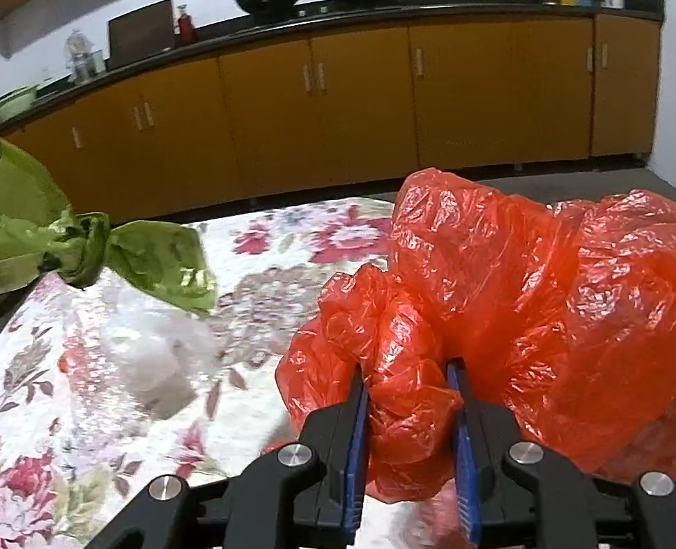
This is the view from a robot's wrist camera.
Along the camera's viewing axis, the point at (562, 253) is 110 mm out.
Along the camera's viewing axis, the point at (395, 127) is 1668 mm out.
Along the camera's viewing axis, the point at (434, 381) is 102 mm out.
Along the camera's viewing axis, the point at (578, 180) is 1662 mm out.
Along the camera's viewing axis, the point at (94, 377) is 333 mm out.
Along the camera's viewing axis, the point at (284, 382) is 130 mm out.
